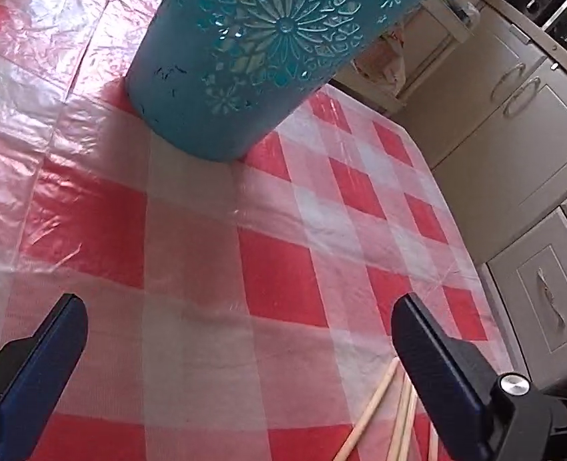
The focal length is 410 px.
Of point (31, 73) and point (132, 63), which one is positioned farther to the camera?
point (132, 63)

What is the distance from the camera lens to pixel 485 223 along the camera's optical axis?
91.7cm

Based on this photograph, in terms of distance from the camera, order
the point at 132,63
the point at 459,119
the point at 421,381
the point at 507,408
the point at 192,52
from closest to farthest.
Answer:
the point at 507,408
the point at 421,381
the point at 192,52
the point at 132,63
the point at 459,119

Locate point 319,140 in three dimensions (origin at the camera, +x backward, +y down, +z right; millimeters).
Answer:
(-363, -80, 33)

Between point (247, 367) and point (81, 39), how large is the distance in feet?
0.74

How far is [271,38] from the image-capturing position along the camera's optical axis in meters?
0.18

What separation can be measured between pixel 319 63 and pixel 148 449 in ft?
0.63

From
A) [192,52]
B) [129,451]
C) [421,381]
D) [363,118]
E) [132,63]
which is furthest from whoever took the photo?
[363,118]

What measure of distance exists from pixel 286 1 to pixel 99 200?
0.412ft

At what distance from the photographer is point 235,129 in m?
0.23

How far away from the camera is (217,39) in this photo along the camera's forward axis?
18.4 centimetres

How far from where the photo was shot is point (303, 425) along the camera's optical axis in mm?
177

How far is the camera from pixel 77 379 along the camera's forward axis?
0.12 m

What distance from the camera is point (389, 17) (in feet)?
0.61

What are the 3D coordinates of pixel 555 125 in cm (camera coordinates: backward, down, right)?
(-80.2, -22.6, 65.8)

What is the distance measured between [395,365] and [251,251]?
0.12 metres

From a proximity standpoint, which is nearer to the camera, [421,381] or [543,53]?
[421,381]

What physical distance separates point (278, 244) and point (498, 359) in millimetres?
264

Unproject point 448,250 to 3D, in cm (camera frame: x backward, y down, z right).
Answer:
(-41.1, 2.4, 17.5)

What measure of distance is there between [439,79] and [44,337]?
4.166 feet

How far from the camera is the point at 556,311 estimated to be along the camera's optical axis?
716 millimetres

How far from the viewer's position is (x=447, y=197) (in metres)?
1.03

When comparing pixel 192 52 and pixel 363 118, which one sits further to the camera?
pixel 363 118
